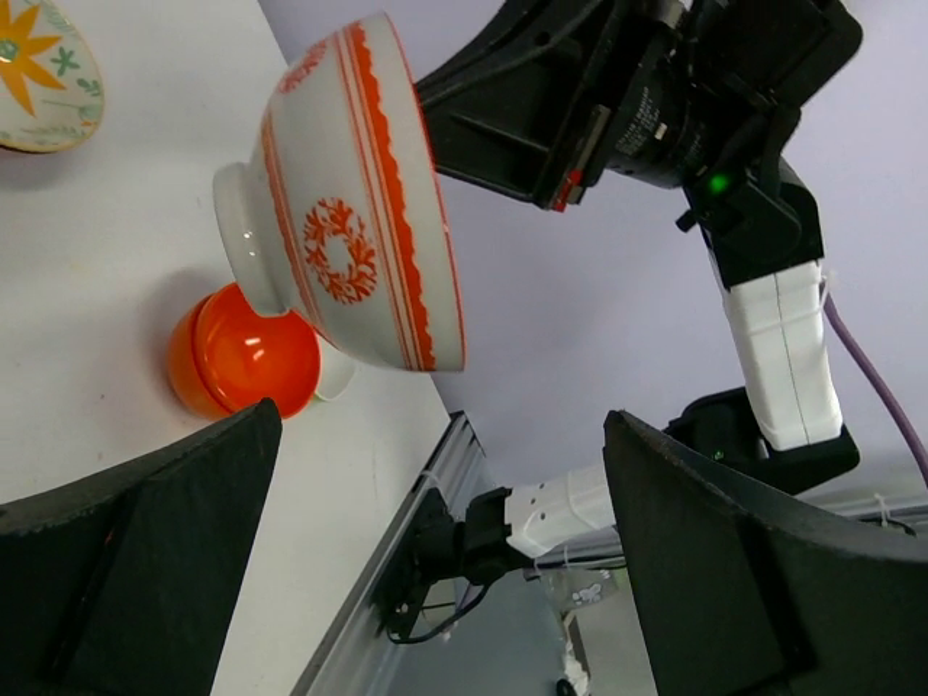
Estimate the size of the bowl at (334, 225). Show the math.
Actual span ≈ 8.3 cm
Edge pixels: (294, 62), (366, 361)
Span in pixels = sqrt((366 - 294)^2 + (361 - 62)^2) = 308 px
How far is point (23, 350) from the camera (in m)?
0.356
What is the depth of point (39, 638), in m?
0.067
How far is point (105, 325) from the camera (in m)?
0.411
